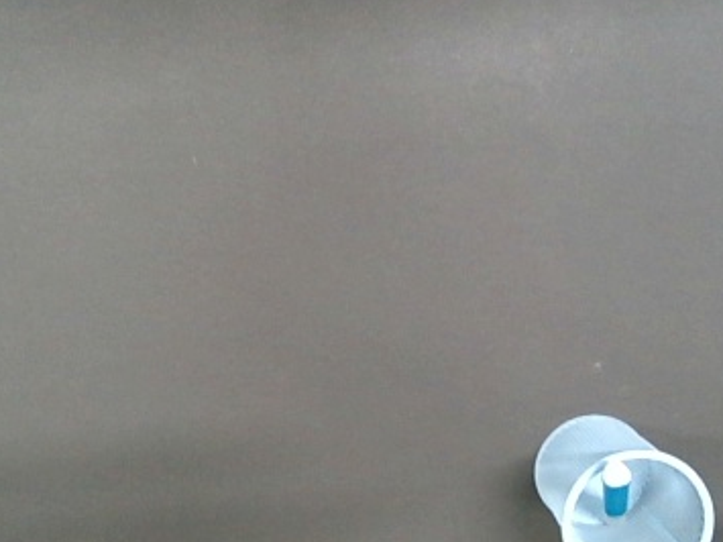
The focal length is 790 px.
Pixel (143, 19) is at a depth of 51.7 centimeters.
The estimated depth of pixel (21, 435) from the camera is 55.0 centimeters.
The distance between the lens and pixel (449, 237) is 53.3 centimeters.
